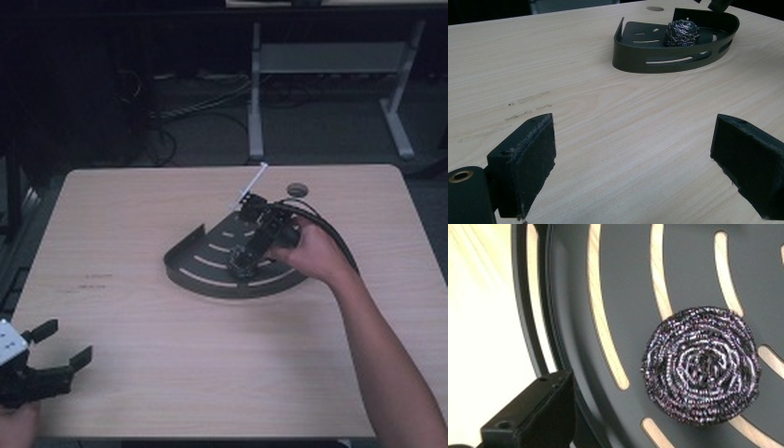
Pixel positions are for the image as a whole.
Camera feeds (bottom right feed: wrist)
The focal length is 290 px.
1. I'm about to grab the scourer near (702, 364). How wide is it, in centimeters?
5.4 cm
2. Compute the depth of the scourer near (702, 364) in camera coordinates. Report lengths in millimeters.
135 mm
